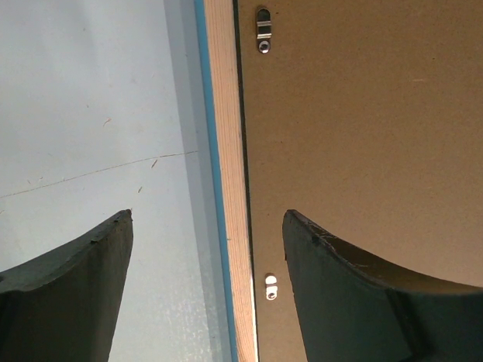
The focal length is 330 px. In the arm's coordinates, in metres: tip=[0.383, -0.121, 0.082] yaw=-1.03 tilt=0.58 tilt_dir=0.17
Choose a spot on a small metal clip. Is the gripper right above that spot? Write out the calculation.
Small metal clip: at (263, 16)
Going straight down, the gripper lands at: (181, 171)
Error right in the picture ~ 0.050 m
Error up in the picture ~ 0.091 m
Picture right, in the arm's axes = (cos(yaw), sin(yaw)) = (cos(-1.03), sin(-1.03)) = (0.515, -0.857)
Picture up, in the arm's axes = (-sin(yaw), cos(yaw)) = (0.857, 0.515)
Move = error right * picture right + error up * picture up = 0.050 * (0.515, -0.857) + 0.091 * (0.857, 0.515) = (0.104, 0.004) m
Goal = tip + move = (0.383, -0.121) + (0.104, 0.004) = (0.487, -0.117) m
Distance to move = sqrt(0.104**2 + 0.004**2) = 0.104 m
Lined up (within 0.02 m)? 0.104 >= 0.02, so no
